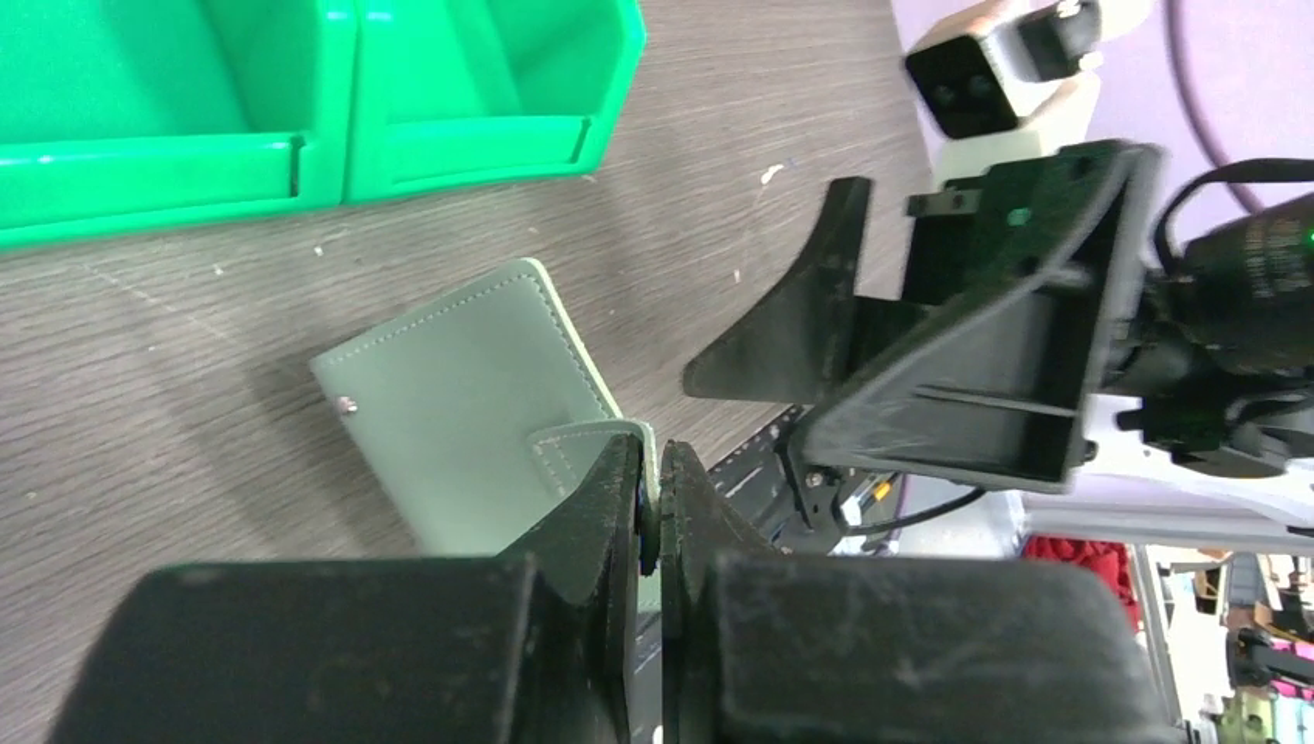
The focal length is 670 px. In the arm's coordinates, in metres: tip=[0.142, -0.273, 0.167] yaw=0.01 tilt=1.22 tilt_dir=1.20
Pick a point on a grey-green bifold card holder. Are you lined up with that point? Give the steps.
Grey-green bifold card holder: pixel (467, 394)
Going straight down, the gripper lands at: (543, 464)
Error right in the image ≈ -0.016 m
Error up in the image ≈ 0.018 m
Image right, in the arm's axes = (cos(yaw), sin(yaw)) = (cos(0.01), sin(0.01)) = (1.000, 0.010)
Image up, in the arm's axes = (-sin(yaw), cos(yaw)) = (-0.010, 1.000)
Move = error right * image right + error up * image up = -0.016 * (1.000, 0.010) + 0.018 * (-0.010, 1.000) = (-0.016, 0.018) m
Target = tip + move = (0.142, -0.273) + (-0.016, 0.018) = (0.126, -0.255) m
Length of the move = sqrt((-0.016)^2 + 0.018^2) = 0.024 m
Lined up (within 0.02 m)? 0.024 >= 0.02, so no
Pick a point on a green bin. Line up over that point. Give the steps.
Green bin: pixel (495, 78)
Going straight down, the gripper lands at: (543, 464)
Error right in the image ≈ 0.039 m, ignoring height (the point only appears left of the landing spot because of the viewpoint)
Error up in the image ≈ 0.183 m
Image right, in the arm's axes = (cos(yaw), sin(yaw)) = (cos(0.01), sin(0.01)) = (1.000, 0.010)
Image up, in the arm's axes = (-sin(yaw), cos(yaw)) = (-0.010, 1.000)
Move = error right * image right + error up * image up = 0.039 * (1.000, 0.010) + 0.183 * (-0.010, 1.000) = (0.037, 0.183) m
Target = tip + move = (0.142, -0.273) + (0.037, 0.183) = (0.179, -0.090) m
Length of the move = sqrt(0.037^2 + 0.183^2) = 0.187 m
Lined up already (within 0.02 m)? 0.187 >= 0.02, so no
